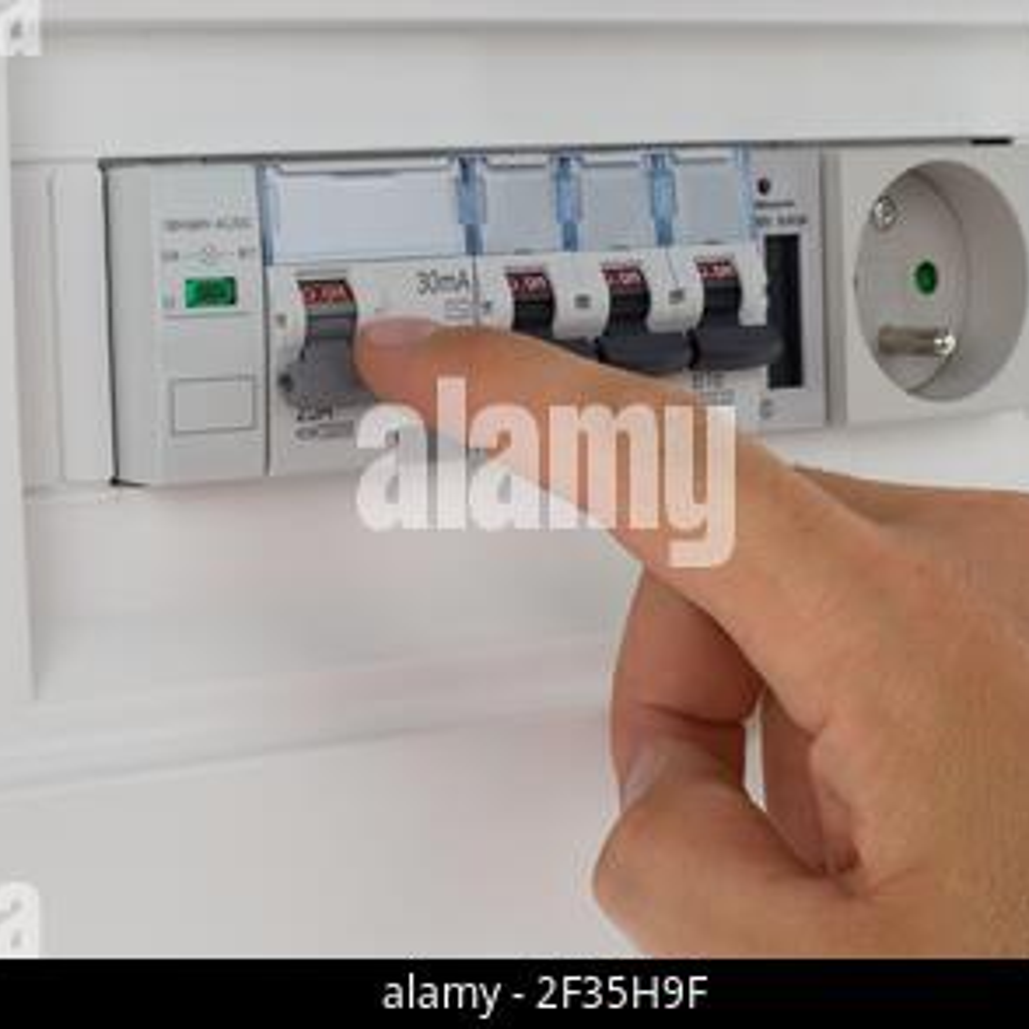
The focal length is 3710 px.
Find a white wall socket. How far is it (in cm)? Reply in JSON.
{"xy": [936, 281], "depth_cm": 62.5}
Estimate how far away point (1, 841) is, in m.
0.517
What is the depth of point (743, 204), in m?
0.585
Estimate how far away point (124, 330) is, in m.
0.535
